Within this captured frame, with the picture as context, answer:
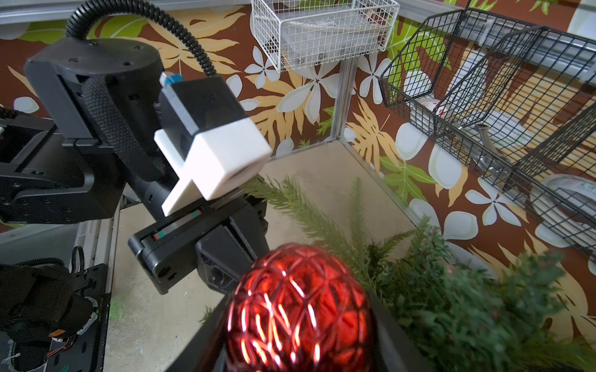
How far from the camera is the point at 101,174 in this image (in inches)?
6.64

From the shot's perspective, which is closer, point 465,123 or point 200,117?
point 200,117

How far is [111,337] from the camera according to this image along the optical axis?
39.4 cm

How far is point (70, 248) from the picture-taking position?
0.503m

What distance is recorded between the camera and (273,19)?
0.363 m

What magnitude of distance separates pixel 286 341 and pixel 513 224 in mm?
517

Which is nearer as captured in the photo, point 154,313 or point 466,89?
point 466,89

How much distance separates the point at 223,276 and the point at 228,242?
0.116ft

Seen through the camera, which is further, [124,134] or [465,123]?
[465,123]

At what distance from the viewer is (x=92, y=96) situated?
118 millimetres

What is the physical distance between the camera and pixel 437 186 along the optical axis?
50.4 centimetres

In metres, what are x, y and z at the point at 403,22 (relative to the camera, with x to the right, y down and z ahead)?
(0.233, -0.331, 0.455)

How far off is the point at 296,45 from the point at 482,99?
341mm

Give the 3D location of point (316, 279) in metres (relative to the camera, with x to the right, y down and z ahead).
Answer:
(0.006, 0.029, 0.069)

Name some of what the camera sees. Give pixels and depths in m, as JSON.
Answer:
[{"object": "red bauble", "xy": [300, 302], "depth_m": 0.065}]

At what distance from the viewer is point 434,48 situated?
40.8 centimetres

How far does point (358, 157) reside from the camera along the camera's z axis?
72.4 centimetres

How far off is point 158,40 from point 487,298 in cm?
57.6
